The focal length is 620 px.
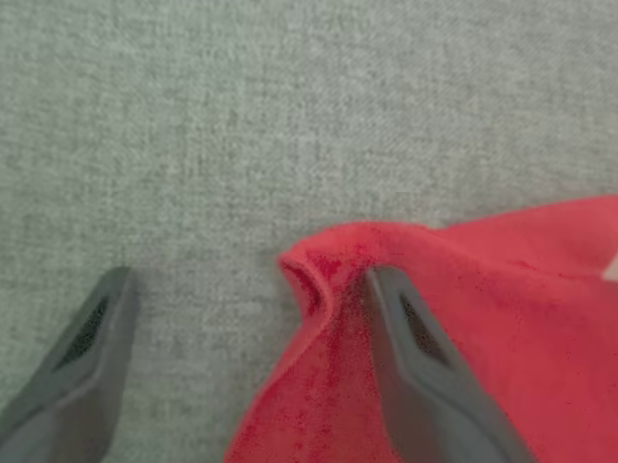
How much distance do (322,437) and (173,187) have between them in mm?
47

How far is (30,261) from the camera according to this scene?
0.282 feet

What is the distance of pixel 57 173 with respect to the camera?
0.090 m

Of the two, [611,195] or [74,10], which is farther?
[611,195]

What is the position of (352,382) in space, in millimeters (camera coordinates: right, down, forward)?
(7, 25, 102)

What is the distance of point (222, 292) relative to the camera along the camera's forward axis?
0.096 meters

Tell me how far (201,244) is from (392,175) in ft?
0.128

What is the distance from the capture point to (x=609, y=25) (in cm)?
15.0

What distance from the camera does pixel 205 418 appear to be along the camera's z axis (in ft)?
0.300

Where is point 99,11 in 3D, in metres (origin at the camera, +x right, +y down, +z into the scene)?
(-0.035, -0.037, 0.099)

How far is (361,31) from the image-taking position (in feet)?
0.392

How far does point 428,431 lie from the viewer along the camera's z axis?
0.077 m

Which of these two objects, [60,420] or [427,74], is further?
[427,74]

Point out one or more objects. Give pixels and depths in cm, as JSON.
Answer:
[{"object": "red garment", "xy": [570, 418], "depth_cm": 11.4}]

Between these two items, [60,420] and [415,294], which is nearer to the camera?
[60,420]

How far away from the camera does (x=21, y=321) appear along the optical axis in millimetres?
84

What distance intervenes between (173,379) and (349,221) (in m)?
0.041

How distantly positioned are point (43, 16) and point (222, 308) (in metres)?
0.055
